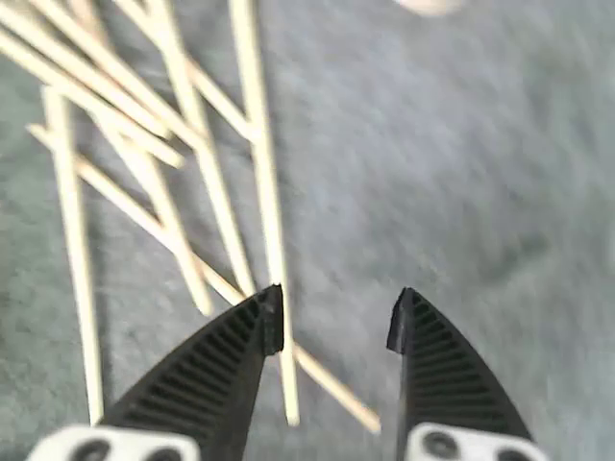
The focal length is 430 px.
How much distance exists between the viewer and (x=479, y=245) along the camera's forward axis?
0.657 feet

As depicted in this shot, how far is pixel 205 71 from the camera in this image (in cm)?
18.0

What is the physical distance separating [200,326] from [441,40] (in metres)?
0.163

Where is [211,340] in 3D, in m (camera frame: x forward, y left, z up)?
(0.103, 0.025, -0.026)

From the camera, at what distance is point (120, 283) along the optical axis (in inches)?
7.61

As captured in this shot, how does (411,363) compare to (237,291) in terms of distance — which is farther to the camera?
(237,291)

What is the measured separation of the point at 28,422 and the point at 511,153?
254 mm

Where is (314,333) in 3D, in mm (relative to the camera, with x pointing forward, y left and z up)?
(202, 1, -48)

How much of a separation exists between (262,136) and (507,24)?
0.372ft

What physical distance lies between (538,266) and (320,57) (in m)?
0.137

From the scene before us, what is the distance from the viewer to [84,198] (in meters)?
0.186

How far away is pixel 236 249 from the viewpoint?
0.189m

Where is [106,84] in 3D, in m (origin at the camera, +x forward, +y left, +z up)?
(0.176, 0.085, 0.059)

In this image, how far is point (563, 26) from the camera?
0.604ft

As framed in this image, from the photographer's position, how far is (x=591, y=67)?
18.8cm

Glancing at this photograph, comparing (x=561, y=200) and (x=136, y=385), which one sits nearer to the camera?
(x=136, y=385)

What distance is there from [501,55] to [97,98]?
0.169 m

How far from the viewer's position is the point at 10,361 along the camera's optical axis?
0.196m

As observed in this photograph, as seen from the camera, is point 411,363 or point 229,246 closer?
point 411,363

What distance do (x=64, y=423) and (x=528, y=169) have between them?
24.3 cm

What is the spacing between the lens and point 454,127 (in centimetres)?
19.0
